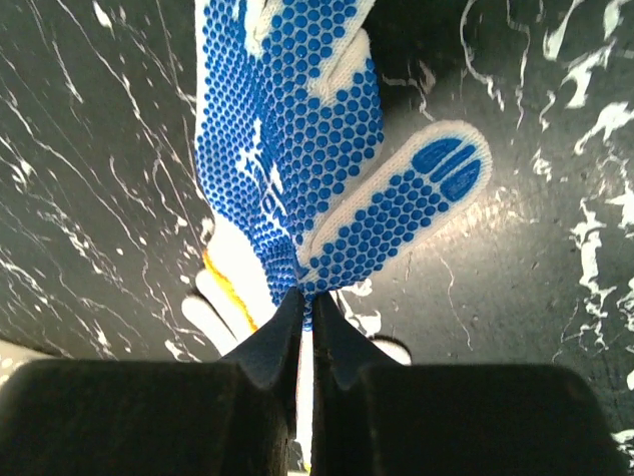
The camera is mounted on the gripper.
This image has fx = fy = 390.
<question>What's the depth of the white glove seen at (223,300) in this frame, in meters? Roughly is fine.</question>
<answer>That's 0.25 meters.</answer>
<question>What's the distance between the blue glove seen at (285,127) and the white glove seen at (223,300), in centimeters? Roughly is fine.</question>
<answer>16 centimeters or so.</answer>
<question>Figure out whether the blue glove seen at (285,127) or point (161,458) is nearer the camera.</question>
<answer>Point (161,458) is nearer.</answer>
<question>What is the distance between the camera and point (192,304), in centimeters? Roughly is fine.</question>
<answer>Roughly 27 centimeters from the viewpoint.</answer>
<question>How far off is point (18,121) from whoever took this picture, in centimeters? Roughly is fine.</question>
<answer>It's about 22 centimeters away.</answer>
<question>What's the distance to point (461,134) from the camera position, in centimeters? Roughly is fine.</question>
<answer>About 11 centimeters from the camera.</answer>
